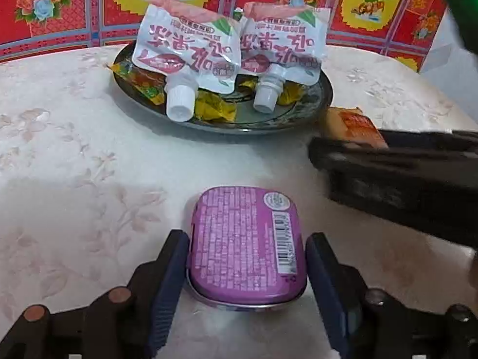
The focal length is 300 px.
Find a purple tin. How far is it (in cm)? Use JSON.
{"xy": [247, 260], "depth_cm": 11.0}
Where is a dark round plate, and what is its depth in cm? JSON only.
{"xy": [307, 111], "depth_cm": 21.2}
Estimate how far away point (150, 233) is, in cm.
13.4
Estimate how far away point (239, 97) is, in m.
0.22
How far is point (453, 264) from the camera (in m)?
0.15
